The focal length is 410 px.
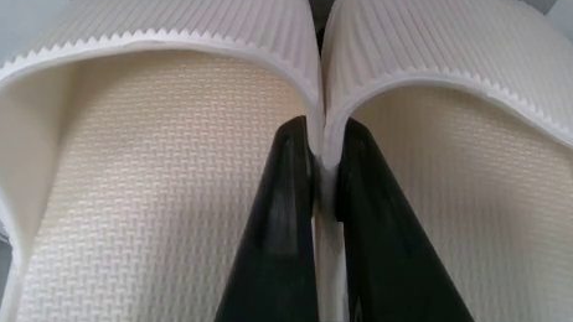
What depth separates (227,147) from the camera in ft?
0.662

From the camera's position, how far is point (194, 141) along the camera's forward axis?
0.203m

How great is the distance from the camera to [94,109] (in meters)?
0.201

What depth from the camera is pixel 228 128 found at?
0.203 meters

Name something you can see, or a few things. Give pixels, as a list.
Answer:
- white slippers [148,165]
